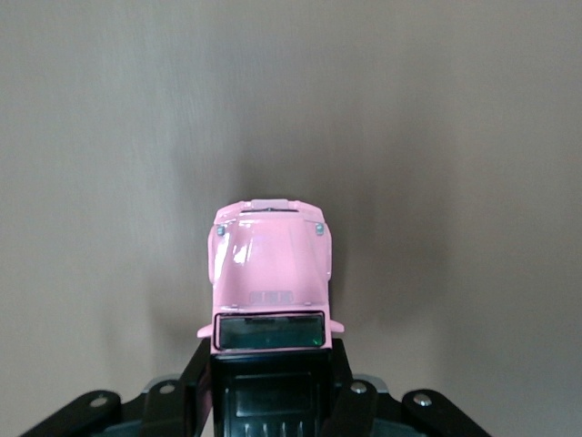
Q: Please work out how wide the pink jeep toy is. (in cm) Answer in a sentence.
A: My estimate is 4.7 centimeters.
